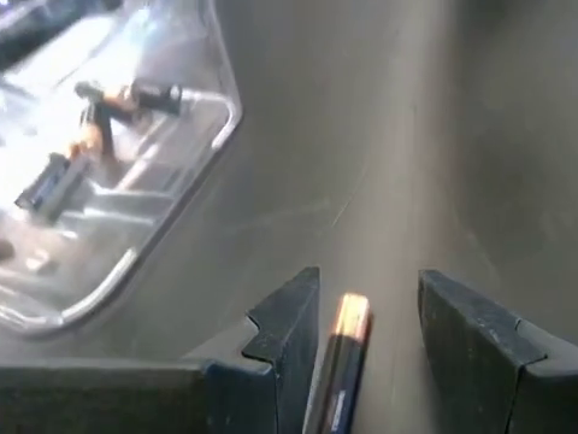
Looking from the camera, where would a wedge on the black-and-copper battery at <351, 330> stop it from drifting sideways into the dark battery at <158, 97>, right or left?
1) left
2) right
1
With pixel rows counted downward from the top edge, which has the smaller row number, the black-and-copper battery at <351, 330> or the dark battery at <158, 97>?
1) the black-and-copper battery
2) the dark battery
2
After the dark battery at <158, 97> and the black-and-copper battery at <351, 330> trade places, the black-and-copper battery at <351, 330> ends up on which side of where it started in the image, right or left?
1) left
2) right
1
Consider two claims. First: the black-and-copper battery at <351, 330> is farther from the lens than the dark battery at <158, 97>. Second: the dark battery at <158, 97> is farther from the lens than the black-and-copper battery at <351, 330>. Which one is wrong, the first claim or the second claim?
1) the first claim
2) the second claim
1
